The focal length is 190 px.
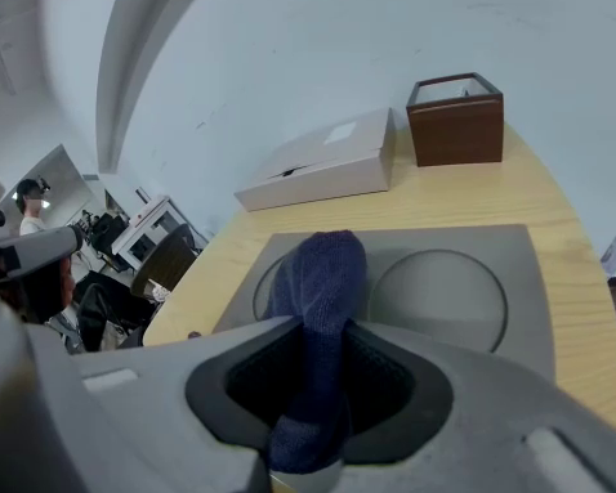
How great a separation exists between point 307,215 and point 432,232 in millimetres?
213

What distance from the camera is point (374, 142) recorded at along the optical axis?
0.245 metres

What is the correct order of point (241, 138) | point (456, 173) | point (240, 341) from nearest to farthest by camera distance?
point (240, 341) < point (456, 173) < point (241, 138)

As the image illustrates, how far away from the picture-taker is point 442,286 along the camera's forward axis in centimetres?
10.1

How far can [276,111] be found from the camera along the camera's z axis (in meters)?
0.472

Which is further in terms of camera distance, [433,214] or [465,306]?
[433,214]

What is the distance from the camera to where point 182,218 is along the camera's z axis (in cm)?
149.4

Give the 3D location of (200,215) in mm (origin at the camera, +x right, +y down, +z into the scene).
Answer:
(-776, -208, 1311)

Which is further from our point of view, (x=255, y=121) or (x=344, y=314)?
(x=255, y=121)

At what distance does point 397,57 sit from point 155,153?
4.377ft

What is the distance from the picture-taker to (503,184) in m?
0.160

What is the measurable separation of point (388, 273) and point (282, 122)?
538mm

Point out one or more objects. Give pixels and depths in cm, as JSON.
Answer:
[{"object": "cloth", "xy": [318, 286], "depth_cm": 10.4}, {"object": "box", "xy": [318, 164], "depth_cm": 28.3}]

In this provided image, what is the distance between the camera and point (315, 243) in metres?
0.114

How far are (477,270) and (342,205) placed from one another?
21.4 centimetres

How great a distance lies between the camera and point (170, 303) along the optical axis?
34.3cm

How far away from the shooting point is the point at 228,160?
2.373 ft

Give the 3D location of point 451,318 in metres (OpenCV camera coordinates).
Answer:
(0.077, 0.041, 0.088)
